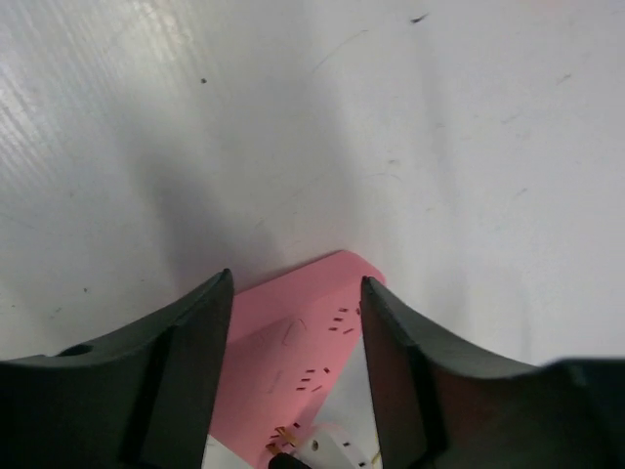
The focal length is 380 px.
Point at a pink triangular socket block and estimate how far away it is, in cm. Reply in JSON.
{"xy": [294, 334], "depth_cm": 20.3}
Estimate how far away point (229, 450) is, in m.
0.263
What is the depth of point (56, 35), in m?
0.147
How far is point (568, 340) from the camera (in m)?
0.430
